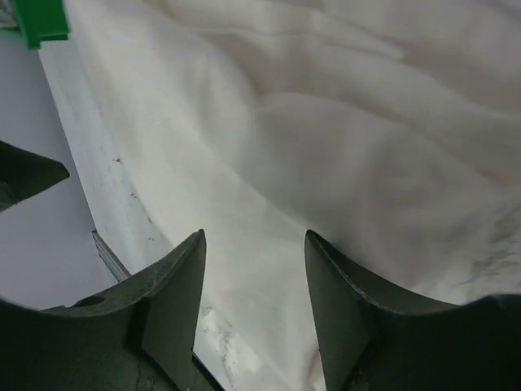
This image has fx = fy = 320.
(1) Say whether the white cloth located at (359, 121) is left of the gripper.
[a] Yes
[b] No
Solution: b
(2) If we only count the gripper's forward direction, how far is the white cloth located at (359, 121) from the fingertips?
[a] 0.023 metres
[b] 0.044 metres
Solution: a
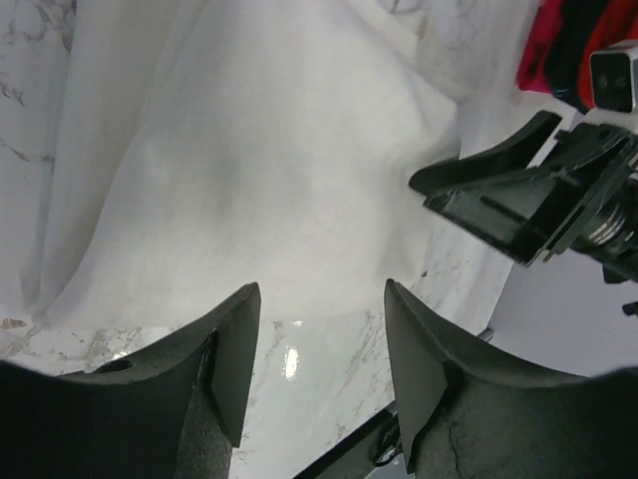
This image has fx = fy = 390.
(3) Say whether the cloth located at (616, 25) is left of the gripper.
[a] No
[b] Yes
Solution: a
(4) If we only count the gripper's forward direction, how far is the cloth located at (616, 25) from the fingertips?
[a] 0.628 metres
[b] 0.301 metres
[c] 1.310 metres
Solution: b
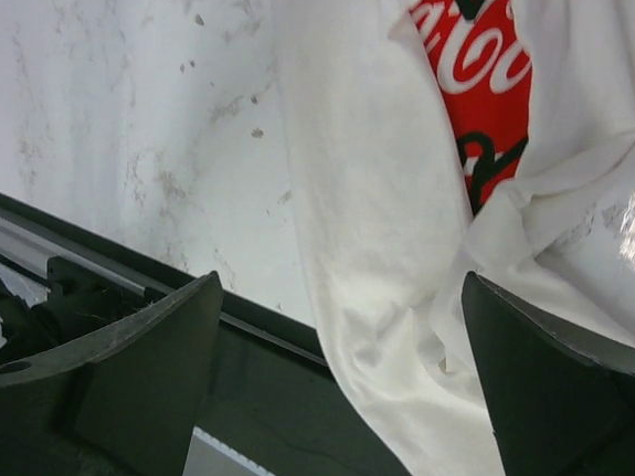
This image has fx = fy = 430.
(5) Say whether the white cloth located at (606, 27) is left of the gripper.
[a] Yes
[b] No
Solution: b
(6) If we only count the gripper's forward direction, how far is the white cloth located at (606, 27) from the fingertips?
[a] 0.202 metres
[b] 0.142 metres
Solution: b
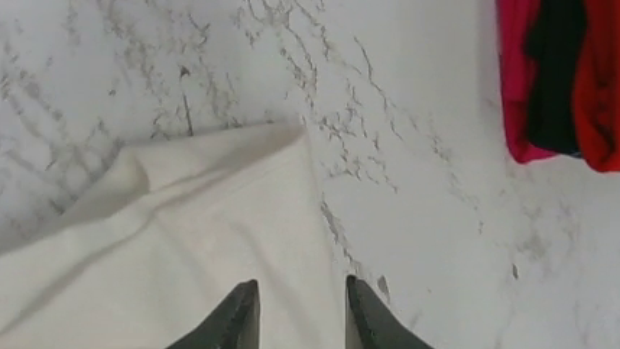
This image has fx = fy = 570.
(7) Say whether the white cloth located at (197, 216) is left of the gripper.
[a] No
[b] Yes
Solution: b
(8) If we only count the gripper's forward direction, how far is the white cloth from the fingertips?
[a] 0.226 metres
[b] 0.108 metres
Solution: b
